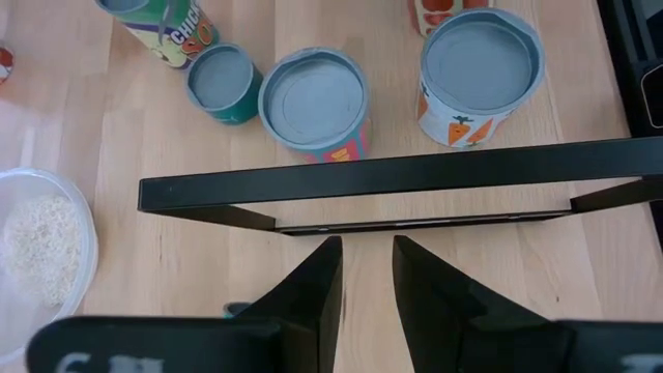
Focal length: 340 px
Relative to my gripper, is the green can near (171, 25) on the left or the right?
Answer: I'm going with left.
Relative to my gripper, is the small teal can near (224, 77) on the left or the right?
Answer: I'm going with left.
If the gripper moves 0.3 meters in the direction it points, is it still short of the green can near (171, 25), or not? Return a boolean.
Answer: false
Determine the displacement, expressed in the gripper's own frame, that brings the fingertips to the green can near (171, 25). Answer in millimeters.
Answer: In the end effector's frame, the offset from the fingertips to the green can near (171, 25) is 149 millimeters left, 90 millimeters up and 215 millimeters forward.
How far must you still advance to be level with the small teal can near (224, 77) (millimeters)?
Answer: 215 millimeters in the pointing direction.
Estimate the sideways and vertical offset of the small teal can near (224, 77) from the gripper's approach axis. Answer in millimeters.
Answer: The gripper should go 109 millimeters left and 48 millimeters up.
